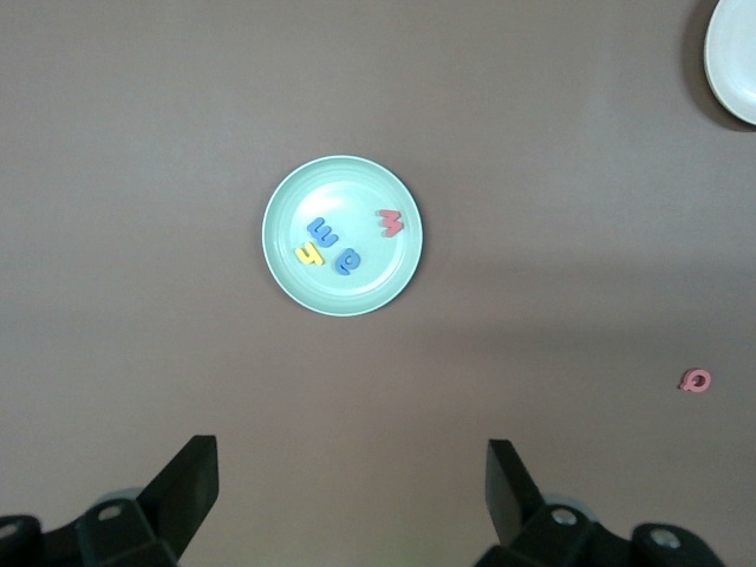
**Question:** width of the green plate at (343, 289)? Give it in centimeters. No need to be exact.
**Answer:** 20 cm.

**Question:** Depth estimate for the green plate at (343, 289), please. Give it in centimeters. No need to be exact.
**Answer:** 59 cm.

